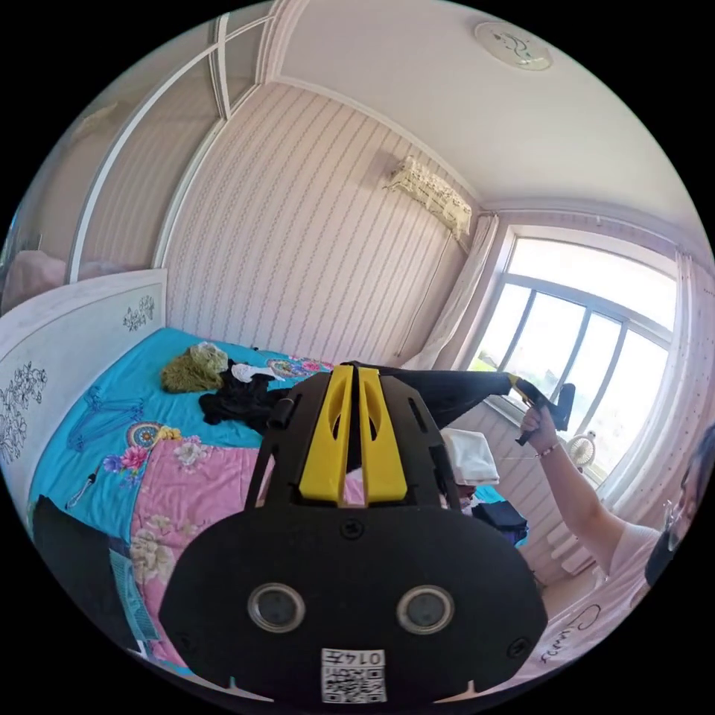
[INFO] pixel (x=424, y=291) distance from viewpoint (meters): 2.6
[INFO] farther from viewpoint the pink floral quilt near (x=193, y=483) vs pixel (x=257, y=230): pixel (x=257, y=230)
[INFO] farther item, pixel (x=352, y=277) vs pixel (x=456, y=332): pixel (x=456, y=332)
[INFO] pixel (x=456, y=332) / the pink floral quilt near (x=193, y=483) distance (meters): 2.9
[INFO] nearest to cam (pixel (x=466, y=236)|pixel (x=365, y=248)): pixel (x=365, y=248)
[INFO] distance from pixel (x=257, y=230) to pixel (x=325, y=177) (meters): 0.9
